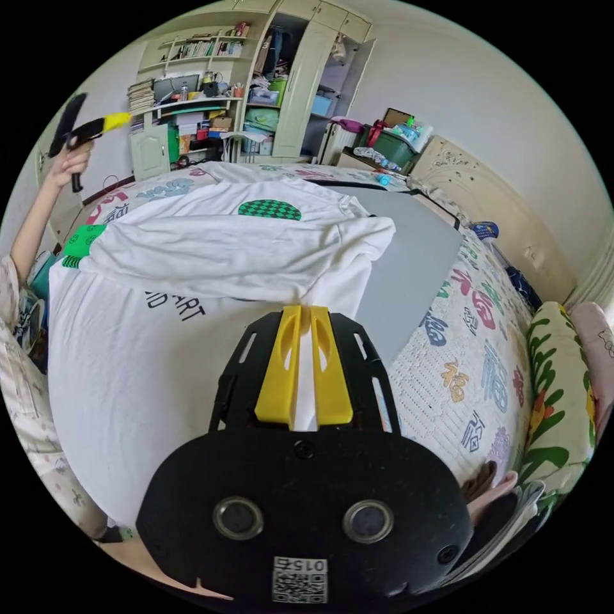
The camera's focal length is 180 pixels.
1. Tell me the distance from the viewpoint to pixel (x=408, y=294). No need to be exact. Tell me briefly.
Roughly 32cm.
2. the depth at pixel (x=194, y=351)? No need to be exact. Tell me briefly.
Roughly 18cm from the viewpoint.
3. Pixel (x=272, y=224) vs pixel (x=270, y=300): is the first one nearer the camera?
no
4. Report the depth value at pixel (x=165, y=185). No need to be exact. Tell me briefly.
The depth is 40cm.
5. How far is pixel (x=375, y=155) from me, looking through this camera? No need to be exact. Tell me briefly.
Somewhere near 139cm.
